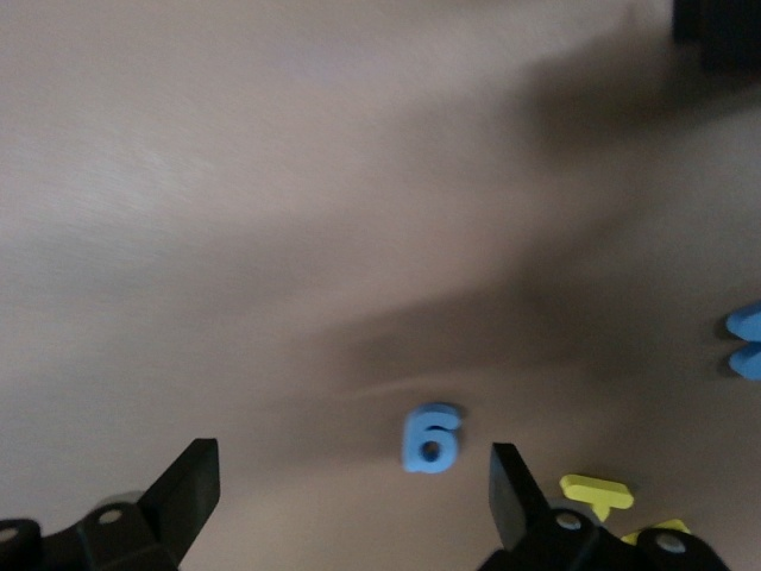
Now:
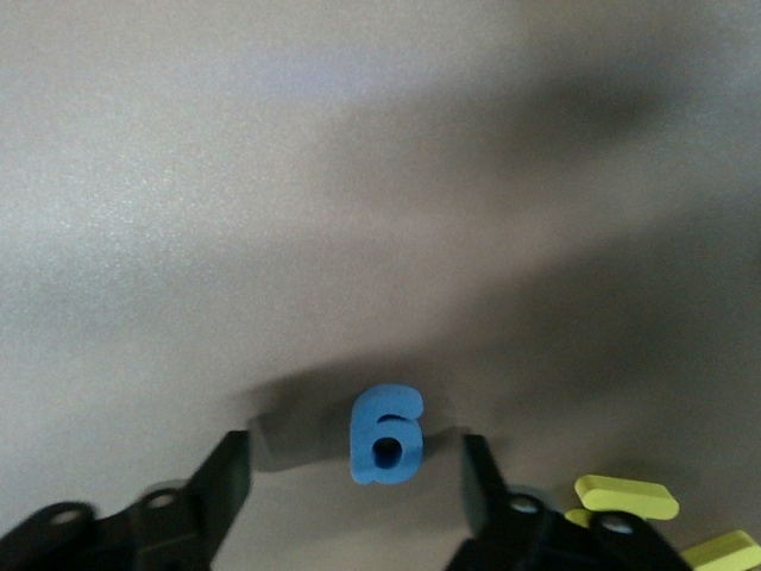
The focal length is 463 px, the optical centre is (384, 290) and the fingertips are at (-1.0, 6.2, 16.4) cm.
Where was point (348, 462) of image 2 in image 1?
[399, 454]
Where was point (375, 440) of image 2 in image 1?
[422, 442]
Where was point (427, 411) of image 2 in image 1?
[460, 423]
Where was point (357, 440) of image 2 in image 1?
[409, 442]
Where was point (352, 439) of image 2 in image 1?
[405, 441]
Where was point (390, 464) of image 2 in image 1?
[432, 459]
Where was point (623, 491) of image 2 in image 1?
[596, 488]
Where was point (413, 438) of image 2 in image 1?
[450, 442]
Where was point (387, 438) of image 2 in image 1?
[431, 441]
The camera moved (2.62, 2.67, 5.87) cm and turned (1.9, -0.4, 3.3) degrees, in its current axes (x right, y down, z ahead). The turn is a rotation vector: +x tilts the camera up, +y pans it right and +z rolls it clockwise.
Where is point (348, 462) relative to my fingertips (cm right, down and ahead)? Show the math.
In image 1: (399, 454)
Lens distortion: small
Corrected for the turn = (399, 454) rotated by (-1.9, 0.4, -3.3) degrees = (412, 470)
Disparity in x = 412 - 348 = 64 px
Pixels from centre = 412 - 384 = 28 px
Depth = (focal length * move right - pixels from centre * move ahead) / disparity = (463 * 2.62 - 28 * 5.87) / 64 = (1213.06 - 164.36) / 64 = 1048.7 / 64 = 16.4 cm
Right of the camera = (x - centre x) * depth / focal length = (348 - 384) * 16.4 / 463 = -1.3 cm
Down from the camera = (y - centre y) * depth / focal length = (462 - 290) * 16.4 / 463 = 6.1 cm
Offset = (right, down, depth) - fingertips = (-1.3, 6.1, 16.4) - (-1.0, 6.2, 16.4) = (-0.3, -0.1, 0.0) cm
Between the fingers? yes
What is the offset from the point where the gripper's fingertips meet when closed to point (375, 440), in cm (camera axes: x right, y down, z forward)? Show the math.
In image 1: (422, 442)
Lens distortion: small
Corrected for the turn = (422, 442) rotated by (-1.9, 0.4, -3.3) degrees = (435, 457)
Disparity in x = 435 - 375 = 60 px
Pixels from centre = 435 - 384 = 51 px
Depth = (focal length * move right - pixels from centre * move ahead) / disparity = (463 * 2.62 - 51 * 5.87) / 60 = (1213.06 - 299.37) / 60 = 913.69 / 60 = 15.2 cm
Right of the camera = (x - centre x) * depth / focal length = (375 - 384) * 15.2 / 463 = -0.3 cm
Down from the camera = (y - centre y) * depth / focal length = (440 - 290) * 15.2 / 463 = 4.9 cm
Offset = (right, down, depth) - fingertips = (-0.3, 4.9, 15.2) - (-1.0, 6.2, 16.4) = (0.7, -1.3, -1.2) cm
Between the fingers? maybe
